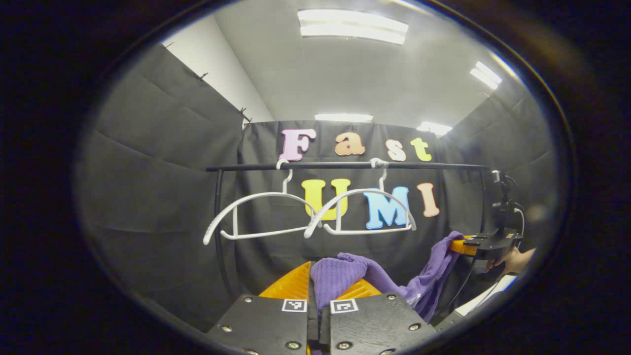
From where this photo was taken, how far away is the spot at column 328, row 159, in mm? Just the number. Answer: 1162
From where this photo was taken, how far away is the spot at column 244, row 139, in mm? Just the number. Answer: 1205
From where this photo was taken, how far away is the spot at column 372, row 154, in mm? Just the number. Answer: 1155
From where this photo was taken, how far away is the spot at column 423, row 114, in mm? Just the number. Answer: 2206
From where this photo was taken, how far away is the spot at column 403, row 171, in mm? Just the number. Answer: 1054
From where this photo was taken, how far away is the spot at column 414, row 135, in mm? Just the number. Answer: 1205
